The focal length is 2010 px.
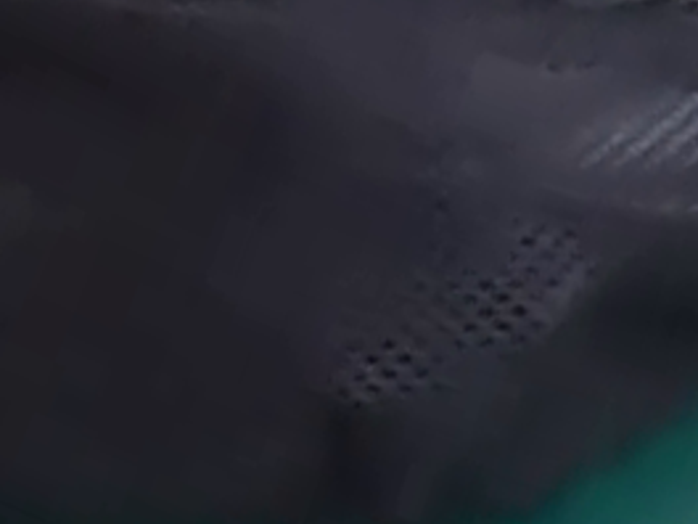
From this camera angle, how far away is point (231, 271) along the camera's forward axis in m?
0.39

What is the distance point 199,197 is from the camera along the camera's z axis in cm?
39.4

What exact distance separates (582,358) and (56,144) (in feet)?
0.37

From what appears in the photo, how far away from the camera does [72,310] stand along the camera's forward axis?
1.316 ft

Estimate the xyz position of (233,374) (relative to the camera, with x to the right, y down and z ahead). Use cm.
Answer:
(-2.3, 2.2, 39.7)

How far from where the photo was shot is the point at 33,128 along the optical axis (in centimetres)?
39.7

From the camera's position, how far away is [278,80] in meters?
0.40

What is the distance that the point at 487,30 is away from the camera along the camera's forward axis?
0.40 m

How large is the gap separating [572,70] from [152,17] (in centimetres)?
8.5

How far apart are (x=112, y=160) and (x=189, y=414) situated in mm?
53

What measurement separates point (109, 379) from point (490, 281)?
0.266 feet

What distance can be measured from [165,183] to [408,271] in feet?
0.17

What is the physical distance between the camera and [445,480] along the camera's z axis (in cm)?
39.9

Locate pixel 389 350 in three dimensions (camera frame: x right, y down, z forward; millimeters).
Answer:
(8, 17, 387)

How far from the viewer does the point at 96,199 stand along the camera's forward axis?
39.8cm

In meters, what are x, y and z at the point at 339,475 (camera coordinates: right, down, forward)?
(-0.002, 0.042, 0.399)

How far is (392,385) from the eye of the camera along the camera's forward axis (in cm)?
38.9

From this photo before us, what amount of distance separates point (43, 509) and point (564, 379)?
10.9cm
